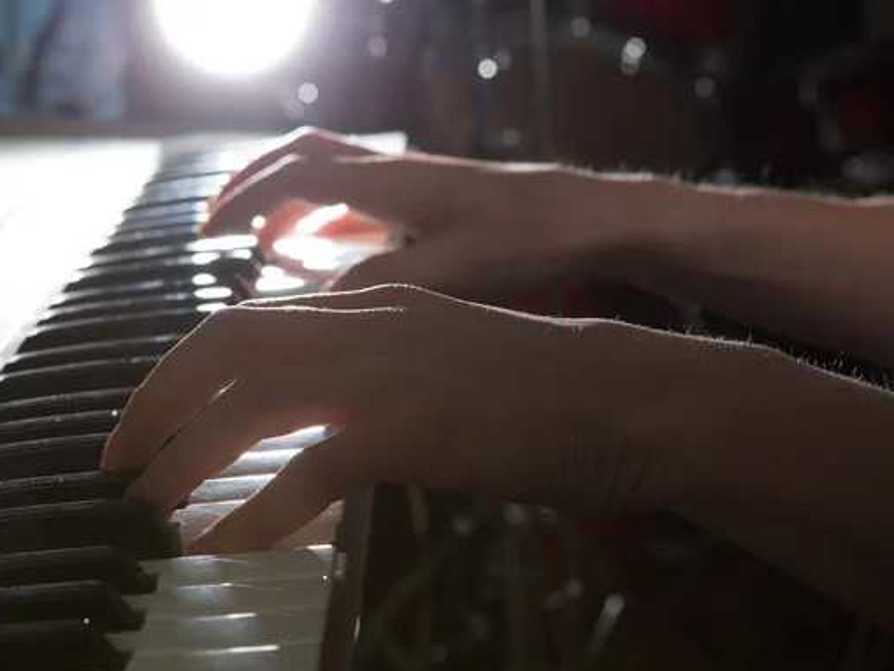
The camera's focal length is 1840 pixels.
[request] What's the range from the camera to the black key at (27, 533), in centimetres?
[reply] The range from the camera to the black key at (27, 533) is 49.6 centimetres.
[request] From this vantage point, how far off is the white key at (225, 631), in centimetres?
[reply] Looking through the camera, the white key at (225, 631) is about 45.2 centimetres away.
